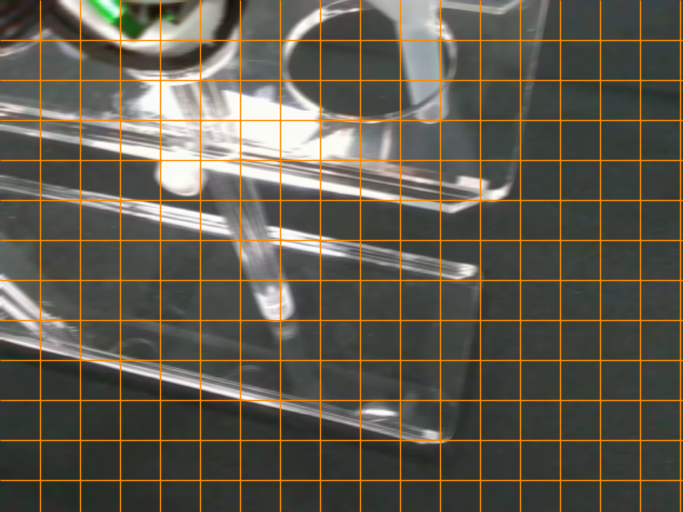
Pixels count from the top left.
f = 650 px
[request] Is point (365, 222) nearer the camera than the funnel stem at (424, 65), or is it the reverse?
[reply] funnel stem at (424, 65)
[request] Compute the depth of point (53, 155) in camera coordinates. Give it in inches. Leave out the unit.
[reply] 16.3
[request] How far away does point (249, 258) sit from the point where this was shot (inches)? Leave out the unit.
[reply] 11.3
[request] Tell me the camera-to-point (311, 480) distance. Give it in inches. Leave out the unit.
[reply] 11.9
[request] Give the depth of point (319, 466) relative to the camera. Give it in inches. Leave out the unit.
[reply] 12.1
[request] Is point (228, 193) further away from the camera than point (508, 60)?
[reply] yes
